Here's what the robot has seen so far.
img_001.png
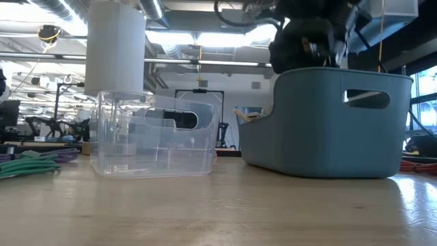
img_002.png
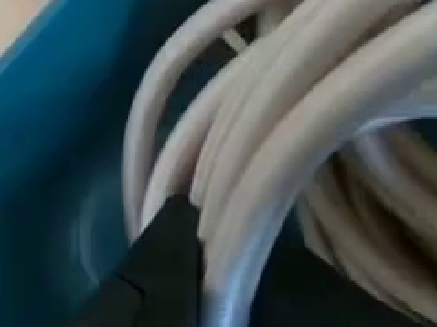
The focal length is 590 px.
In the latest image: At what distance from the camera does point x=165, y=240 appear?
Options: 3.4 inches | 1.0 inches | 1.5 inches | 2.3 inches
3.4 inches
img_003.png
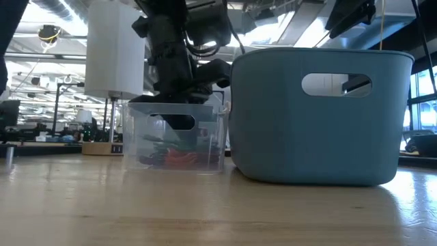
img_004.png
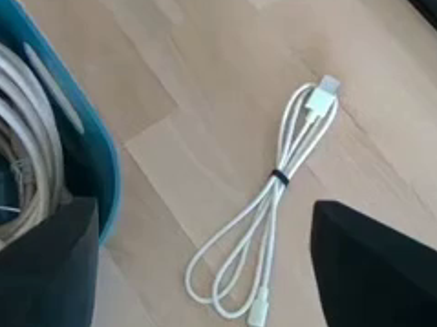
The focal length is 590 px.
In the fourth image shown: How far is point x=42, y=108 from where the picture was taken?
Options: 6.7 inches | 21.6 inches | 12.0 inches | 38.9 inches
12.0 inches
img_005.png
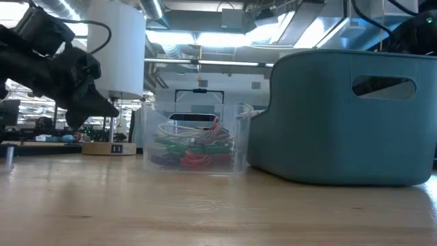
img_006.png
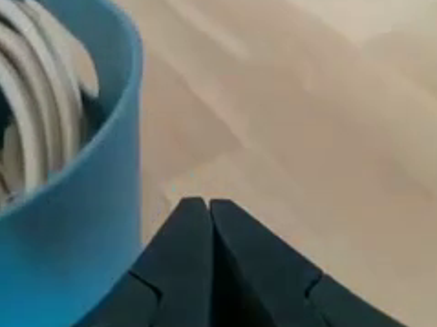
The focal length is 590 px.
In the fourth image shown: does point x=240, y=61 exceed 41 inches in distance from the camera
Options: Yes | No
No
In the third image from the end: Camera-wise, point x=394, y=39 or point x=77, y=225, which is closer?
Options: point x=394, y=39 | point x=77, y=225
point x=77, y=225
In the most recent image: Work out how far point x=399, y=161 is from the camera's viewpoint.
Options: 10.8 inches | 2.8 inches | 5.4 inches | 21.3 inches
10.8 inches
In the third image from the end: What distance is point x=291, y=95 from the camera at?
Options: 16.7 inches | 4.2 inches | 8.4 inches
16.7 inches
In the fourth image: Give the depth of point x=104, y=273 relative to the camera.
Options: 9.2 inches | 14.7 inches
14.7 inches
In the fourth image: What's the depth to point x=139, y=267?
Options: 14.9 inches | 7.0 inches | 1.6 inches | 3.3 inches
14.9 inches
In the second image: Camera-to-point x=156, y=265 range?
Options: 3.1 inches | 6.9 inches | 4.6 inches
3.1 inches
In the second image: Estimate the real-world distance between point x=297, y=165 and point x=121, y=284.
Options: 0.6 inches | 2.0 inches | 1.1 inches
1.1 inches
